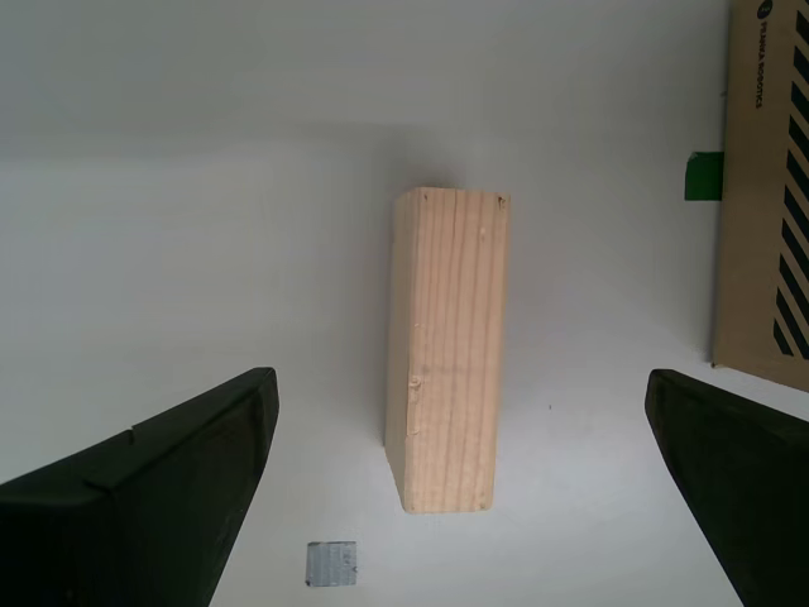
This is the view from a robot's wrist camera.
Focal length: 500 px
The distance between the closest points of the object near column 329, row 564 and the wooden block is 5.7 cm.
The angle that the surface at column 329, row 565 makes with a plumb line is 89 deg.
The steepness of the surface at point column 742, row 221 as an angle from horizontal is 90 deg.
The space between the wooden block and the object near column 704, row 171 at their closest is 12.8 cm.
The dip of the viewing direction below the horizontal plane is 80 deg.
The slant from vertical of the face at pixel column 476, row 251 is 89 deg.
